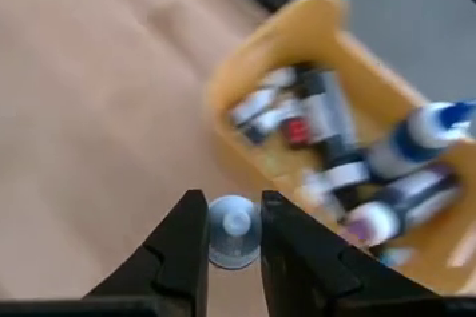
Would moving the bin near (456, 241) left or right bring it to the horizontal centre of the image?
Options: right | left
left
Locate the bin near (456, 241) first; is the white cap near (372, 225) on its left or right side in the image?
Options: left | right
left
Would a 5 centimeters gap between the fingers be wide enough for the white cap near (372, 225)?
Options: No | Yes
Yes
